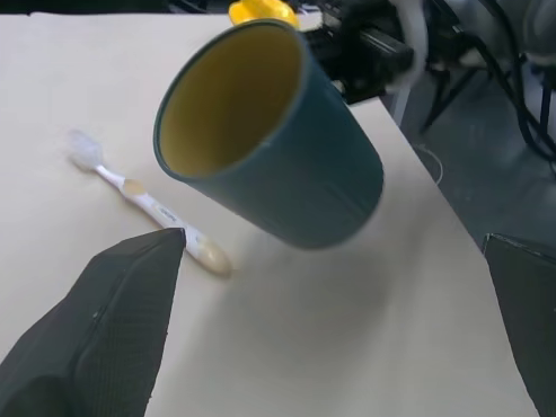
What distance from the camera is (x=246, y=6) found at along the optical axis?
0.63m

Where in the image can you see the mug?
(273, 132)

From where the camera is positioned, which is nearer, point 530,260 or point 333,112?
point 530,260

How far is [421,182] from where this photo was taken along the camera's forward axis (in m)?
0.40

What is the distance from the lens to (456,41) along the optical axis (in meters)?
0.28

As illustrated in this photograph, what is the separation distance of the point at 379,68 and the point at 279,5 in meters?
0.40

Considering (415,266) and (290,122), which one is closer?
(290,122)

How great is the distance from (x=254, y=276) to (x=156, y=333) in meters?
0.22

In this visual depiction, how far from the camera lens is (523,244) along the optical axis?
0.08 m

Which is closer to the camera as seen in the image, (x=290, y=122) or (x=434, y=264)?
(x=290, y=122)

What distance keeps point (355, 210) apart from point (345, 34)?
0.343ft

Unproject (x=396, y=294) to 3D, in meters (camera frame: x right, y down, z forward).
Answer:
(0.080, 0.059, 0.296)

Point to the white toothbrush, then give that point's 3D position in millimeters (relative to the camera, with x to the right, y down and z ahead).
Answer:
(148,201), at (-99, -6, 347)

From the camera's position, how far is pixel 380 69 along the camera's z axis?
0.841 feet

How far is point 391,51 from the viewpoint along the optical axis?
24.6 cm

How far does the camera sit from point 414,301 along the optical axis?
0.961 ft

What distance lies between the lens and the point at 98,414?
6.3 centimetres

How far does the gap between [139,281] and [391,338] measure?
0.23 meters

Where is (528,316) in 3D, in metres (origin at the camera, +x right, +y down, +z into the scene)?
(0.048, 0.021, 0.081)
